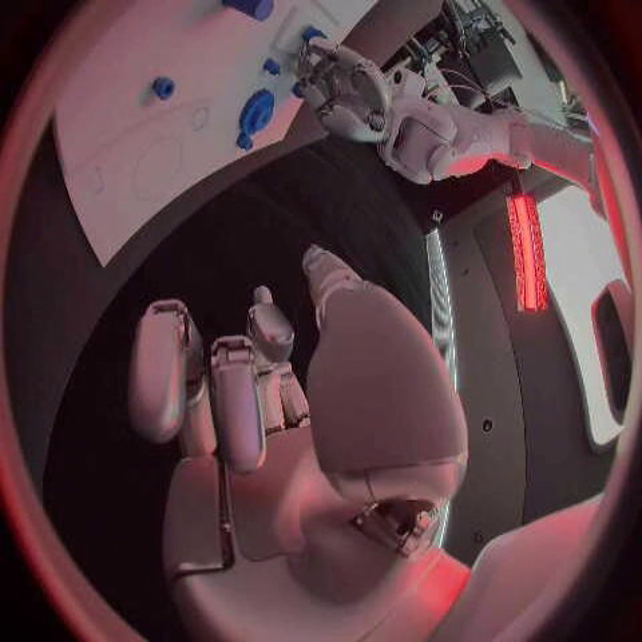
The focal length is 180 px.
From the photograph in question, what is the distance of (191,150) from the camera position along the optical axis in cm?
14.8

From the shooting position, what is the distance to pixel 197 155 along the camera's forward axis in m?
0.163

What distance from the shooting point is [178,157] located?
0.449 feet

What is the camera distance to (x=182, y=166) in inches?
6.02

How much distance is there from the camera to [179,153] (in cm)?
13.5

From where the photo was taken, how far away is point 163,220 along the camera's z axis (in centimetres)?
19.6

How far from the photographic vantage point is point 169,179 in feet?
0.482
